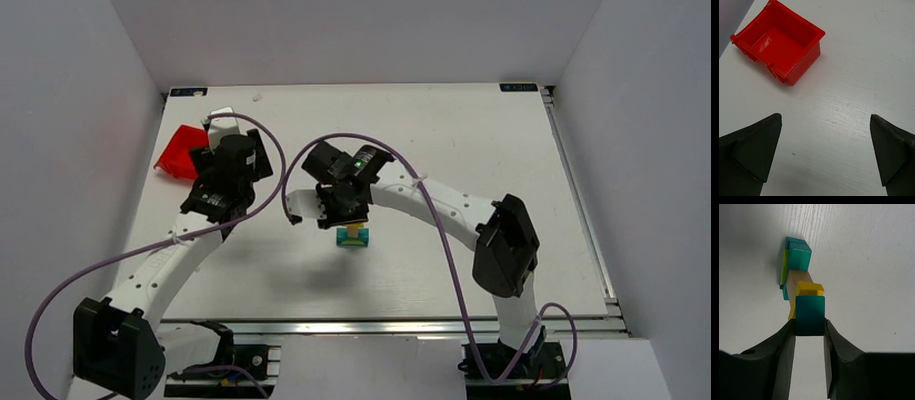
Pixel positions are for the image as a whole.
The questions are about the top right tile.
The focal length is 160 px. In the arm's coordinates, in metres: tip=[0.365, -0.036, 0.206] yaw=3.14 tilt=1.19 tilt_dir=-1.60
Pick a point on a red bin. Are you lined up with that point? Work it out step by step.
Red bin: pixel (780, 45)
Spot straight below the gripper: (823, 135)
Offset right in the picture ~ -0.106 m
Offset up in the picture ~ 0.213 m
Picture right, in the arm's axes = (cos(yaw), sin(yaw)) = (cos(3.14), sin(3.14)) = (-1.000, 0.002)
Picture up, in the arm's axes = (-sin(yaw), cos(yaw)) = (-0.002, -1.000)
Move = offset right * picture right + offset up * picture up = -0.106 * (-1.000, 0.002) + 0.213 * (-0.002, -1.000) = (0.106, -0.213) m
Goal = tip + move = (0.365, -0.036) + (0.106, -0.213) = (0.471, -0.249) m
Distance to move = sqrt(0.106**2 + (-0.213)**2) = 0.238 m
Lined up (within 0.02 m)? 0.238 >= 0.02, so no
